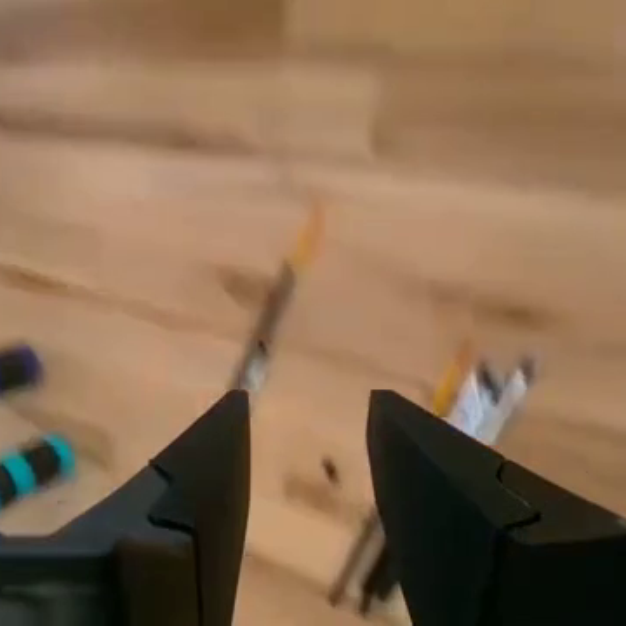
In the gripper's forward direction, the gap from the tips to the brushes seen at (270, 331) measures 18 centimeters.
